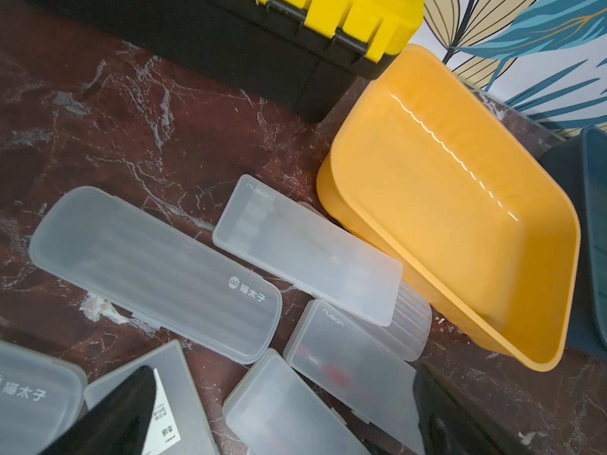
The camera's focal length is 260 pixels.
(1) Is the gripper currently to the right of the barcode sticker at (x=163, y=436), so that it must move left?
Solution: yes
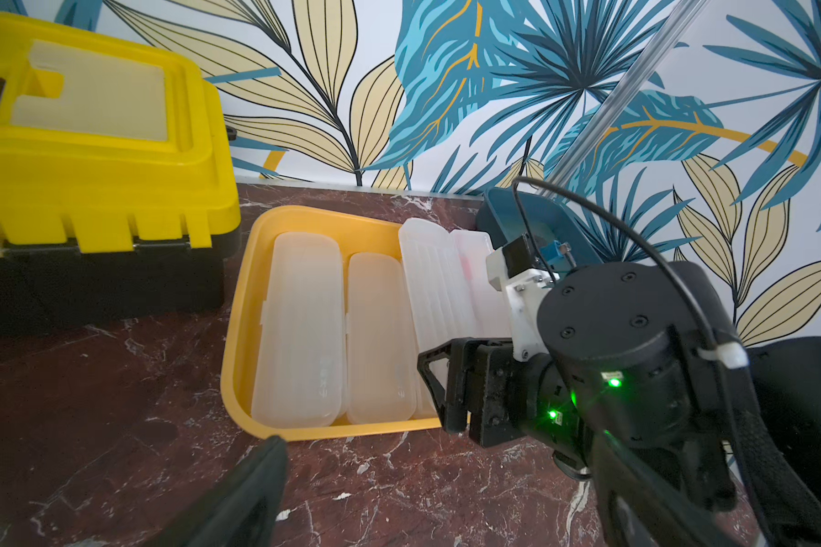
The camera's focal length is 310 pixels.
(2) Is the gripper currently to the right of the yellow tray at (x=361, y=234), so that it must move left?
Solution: yes
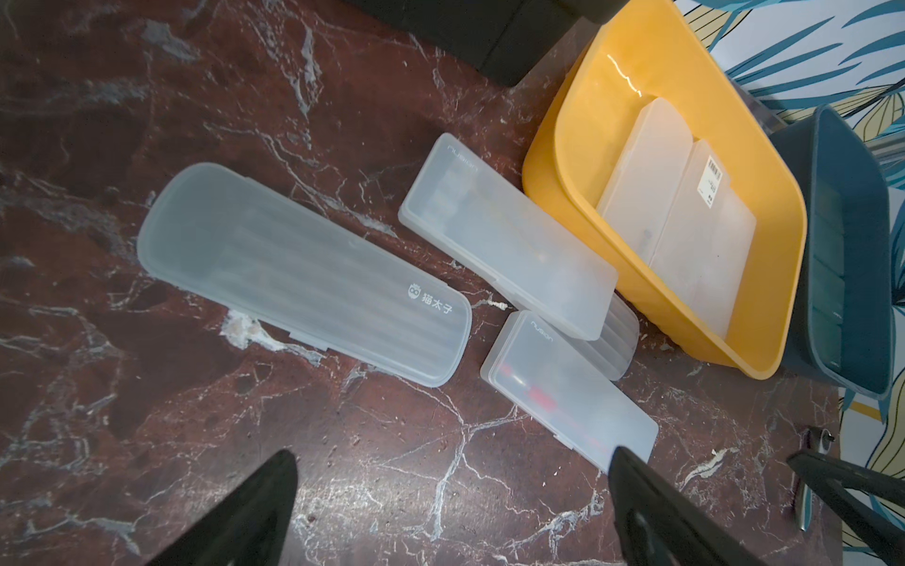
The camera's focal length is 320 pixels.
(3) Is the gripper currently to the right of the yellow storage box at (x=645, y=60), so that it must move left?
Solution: no
